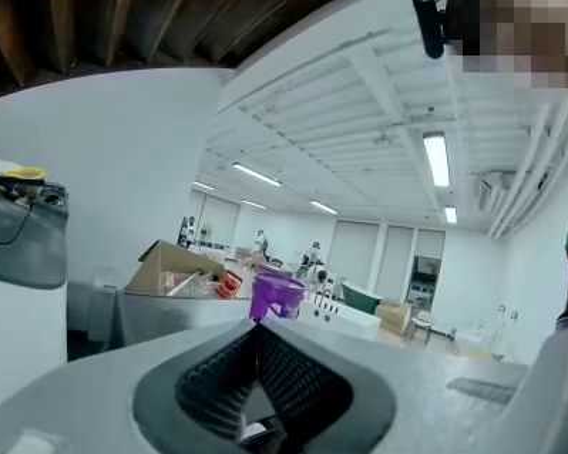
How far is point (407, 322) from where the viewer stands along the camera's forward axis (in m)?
4.58

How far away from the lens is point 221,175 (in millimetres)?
4182

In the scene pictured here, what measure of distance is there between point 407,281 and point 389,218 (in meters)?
1.58

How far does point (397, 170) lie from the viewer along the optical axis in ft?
10.15

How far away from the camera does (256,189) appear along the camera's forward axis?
4.53m

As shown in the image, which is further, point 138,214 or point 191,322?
point 138,214

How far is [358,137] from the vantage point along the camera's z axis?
2461mm

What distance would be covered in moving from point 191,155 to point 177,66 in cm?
71.7

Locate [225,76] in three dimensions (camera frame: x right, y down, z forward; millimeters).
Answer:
(-498, -1346, 1605)

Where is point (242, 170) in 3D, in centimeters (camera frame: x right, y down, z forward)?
(-77.1, -107.6, 389.6)

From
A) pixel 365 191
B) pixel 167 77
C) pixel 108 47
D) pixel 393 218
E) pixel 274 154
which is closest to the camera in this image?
pixel 108 47

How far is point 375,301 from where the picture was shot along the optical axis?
5096 mm

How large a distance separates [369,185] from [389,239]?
6.356 ft

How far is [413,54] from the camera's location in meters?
1.21

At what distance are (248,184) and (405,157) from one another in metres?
2.93

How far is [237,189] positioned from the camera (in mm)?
4475

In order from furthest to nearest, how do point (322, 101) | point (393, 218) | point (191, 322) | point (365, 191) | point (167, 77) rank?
point (393, 218)
point (365, 191)
point (322, 101)
point (167, 77)
point (191, 322)

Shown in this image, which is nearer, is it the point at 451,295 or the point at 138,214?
the point at 138,214

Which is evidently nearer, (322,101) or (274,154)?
(322,101)

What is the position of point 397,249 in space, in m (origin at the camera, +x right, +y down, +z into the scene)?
(2.821, 0.584, 5.077)

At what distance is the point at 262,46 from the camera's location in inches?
53.76

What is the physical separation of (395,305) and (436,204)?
248.5 cm

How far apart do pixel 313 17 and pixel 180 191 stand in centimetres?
155.6
